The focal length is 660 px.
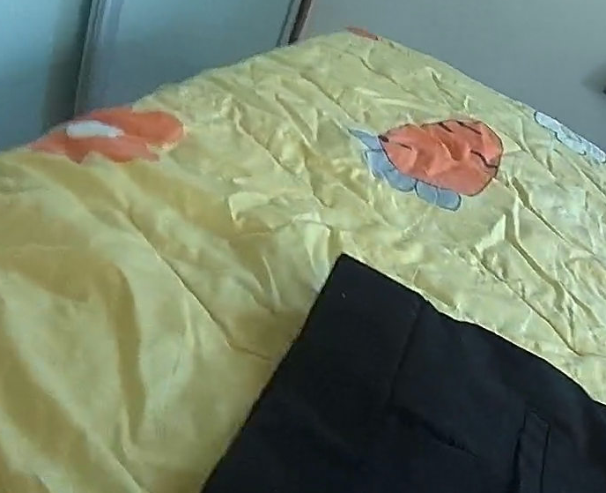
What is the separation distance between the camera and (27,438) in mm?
189

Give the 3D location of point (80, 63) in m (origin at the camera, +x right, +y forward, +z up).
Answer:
(-0.322, 0.912, 0.280)

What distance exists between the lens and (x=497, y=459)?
0.811 feet

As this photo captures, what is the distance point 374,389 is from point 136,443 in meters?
0.099

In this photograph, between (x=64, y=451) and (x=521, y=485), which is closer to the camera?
(x=64, y=451)

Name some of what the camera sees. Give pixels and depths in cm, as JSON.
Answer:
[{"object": "yellow bedspread", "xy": [16, 326], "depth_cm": 21.9}]

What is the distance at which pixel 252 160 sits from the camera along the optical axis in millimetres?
389

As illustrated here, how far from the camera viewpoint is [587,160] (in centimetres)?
70.2

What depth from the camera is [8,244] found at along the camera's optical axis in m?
0.261

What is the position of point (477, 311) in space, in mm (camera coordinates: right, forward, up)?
(96, 352, -34)

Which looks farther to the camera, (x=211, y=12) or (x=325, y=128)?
(x=211, y=12)

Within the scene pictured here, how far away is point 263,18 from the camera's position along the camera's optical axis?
4.573 feet

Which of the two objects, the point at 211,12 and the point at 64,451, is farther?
the point at 211,12

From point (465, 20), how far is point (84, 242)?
53.74 inches

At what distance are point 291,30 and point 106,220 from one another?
1389 mm

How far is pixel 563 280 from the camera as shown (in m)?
0.428

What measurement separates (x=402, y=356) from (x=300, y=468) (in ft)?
0.257

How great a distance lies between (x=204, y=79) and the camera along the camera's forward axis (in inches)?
18.95
